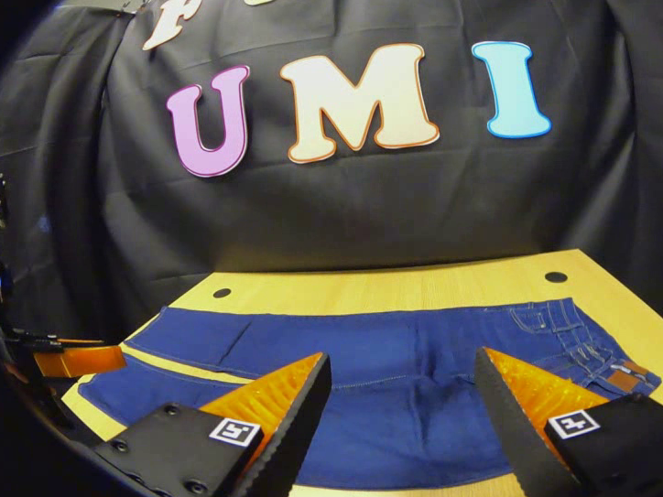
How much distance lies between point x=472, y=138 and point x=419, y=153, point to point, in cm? 12
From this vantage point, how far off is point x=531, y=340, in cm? 35
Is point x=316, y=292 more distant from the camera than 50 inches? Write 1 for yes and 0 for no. 0
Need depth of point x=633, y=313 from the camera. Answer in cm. 29
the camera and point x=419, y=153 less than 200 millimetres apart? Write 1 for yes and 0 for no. 0
